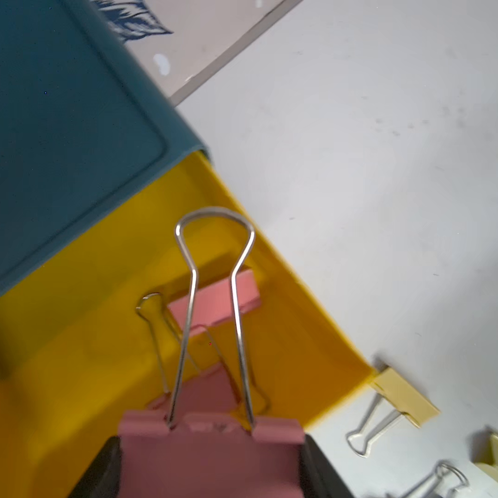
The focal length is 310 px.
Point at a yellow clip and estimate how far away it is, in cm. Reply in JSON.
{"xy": [410, 405], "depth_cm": 28.4}
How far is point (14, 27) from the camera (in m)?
0.180
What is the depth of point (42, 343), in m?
0.202
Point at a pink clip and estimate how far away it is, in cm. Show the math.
Location: (207, 476)
Edge pixels: (121, 469), (299, 477)
Apparent size = √((299 - 121)² + (477 - 469)²) = 178 px
True size ≈ 4.7 cm
Depth = focal length · true size / apparent size = 310 · 4.7 / 178 = 8.2 cm
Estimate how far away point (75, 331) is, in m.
0.200
